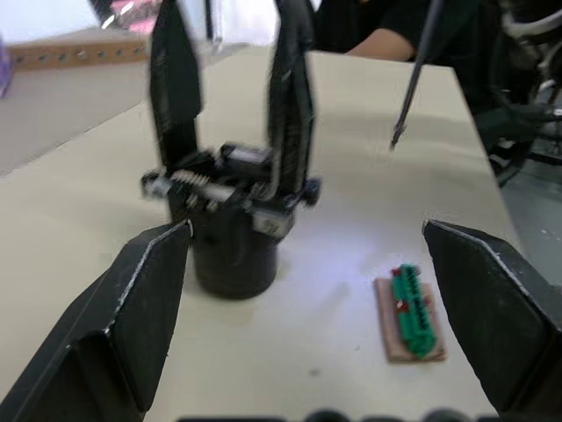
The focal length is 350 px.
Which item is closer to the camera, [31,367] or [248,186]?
[31,367]

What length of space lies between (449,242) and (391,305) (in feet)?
0.33

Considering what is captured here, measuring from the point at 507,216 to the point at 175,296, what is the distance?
0.26 meters

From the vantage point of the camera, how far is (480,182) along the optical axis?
0.964 feet

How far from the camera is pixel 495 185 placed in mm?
289

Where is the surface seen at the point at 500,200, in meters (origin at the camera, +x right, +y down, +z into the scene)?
(0.175, -0.007, 0.273)

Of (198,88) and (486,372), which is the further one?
(198,88)

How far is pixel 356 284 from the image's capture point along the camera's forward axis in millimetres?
199

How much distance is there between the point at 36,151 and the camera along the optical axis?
0.32m

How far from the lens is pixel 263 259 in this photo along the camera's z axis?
0.17 metres

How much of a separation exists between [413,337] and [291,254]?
8.5 cm

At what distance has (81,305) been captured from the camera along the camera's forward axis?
0.205ft

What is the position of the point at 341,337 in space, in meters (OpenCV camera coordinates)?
(0.030, 0.063, 0.171)

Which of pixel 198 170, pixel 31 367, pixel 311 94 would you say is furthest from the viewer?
pixel 198 170

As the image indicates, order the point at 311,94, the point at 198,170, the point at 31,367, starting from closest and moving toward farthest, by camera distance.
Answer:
the point at 31,367
the point at 311,94
the point at 198,170

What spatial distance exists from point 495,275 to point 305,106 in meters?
0.08

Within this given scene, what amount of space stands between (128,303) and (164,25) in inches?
4.44

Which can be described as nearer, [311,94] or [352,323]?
[311,94]

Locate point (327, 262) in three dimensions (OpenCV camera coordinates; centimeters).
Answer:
(2.9, 3.3, 21.2)

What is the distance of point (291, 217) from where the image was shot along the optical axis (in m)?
0.15

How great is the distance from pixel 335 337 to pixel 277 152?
9.6 cm

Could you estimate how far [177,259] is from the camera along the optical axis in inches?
3.57

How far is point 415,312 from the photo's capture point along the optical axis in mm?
167
